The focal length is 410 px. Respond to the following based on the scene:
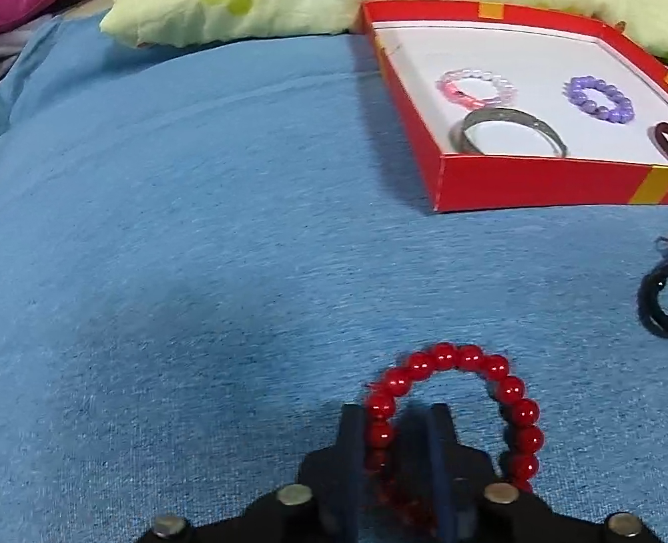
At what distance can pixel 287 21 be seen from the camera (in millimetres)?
327

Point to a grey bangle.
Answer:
(514,130)

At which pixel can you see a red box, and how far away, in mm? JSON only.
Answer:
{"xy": [603, 186], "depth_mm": 167}

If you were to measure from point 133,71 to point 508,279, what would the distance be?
1.300ft

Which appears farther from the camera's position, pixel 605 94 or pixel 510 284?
pixel 605 94

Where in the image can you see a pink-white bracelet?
(473, 87)

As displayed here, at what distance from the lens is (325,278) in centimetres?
16.3

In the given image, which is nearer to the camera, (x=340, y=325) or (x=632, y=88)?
(x=340, y=325)

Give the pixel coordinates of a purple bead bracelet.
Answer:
(598, 96)

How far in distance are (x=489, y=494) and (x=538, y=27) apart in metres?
0.43

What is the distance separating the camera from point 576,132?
21.4 cm

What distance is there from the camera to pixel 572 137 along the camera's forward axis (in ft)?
0.69

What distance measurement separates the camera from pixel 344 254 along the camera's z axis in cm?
17.0

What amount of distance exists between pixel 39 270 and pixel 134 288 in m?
0.08

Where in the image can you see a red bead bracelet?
(507, 387)

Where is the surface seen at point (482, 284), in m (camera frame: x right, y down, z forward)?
(0.059, 0.005, 0.155)

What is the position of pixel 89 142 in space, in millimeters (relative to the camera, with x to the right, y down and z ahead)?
(-190, -102, 264)

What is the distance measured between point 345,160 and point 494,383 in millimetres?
136

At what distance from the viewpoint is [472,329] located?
14.3 centimetres

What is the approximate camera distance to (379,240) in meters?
0.17

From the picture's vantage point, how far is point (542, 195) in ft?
0.57

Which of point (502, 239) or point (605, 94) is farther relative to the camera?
point (605, 94)
